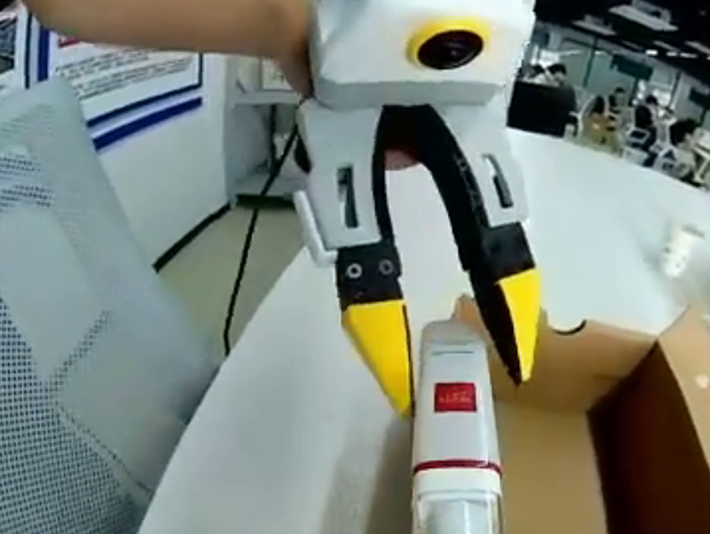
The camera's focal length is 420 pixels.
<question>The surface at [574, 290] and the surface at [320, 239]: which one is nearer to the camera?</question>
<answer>surface at [320, 239]</answer>
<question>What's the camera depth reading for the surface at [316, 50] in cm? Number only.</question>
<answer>13.5</answer>
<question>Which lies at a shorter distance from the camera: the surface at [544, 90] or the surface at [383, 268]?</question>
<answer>surface at [383, 268]</answer>
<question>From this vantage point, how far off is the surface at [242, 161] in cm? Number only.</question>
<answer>251.2</answer>
